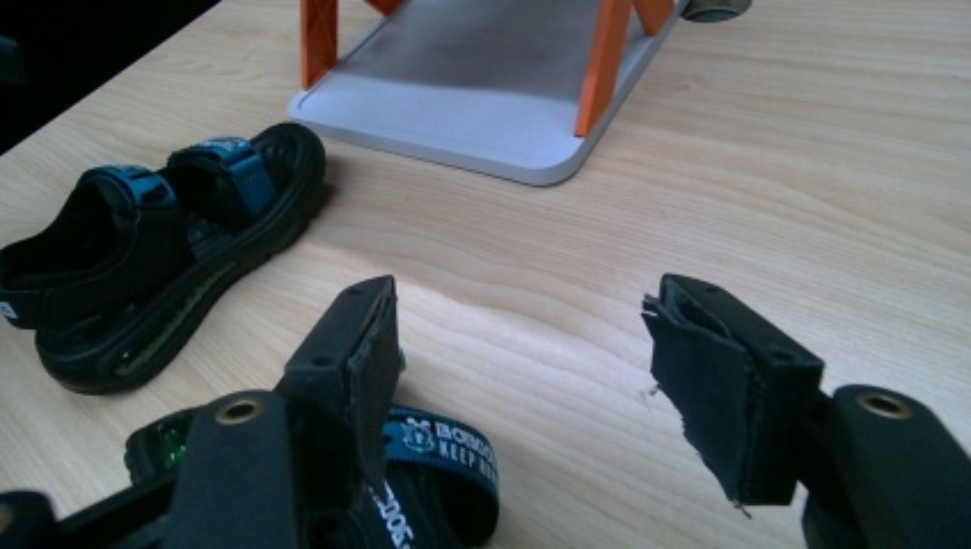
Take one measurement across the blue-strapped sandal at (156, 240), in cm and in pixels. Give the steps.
Physical span ≈ 18.0 cm
Edge pixels: (38, 349), (284, 123)
Apparent span = sqrt((284 - 38)^2 + (349 - 123)^2) = 334 px
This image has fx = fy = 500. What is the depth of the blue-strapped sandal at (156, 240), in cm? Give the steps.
Distance = focal length * physical span / apparent span = 500 * 18.0 / 334 = 26.9 cm
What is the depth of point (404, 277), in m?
0.268
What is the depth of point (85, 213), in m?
0.259
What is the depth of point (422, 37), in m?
0.403
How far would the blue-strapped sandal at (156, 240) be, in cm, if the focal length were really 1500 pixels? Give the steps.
Distance = focal length * physical span / apparent span = 1500 * 18.0 / 334 = 80.8 cm
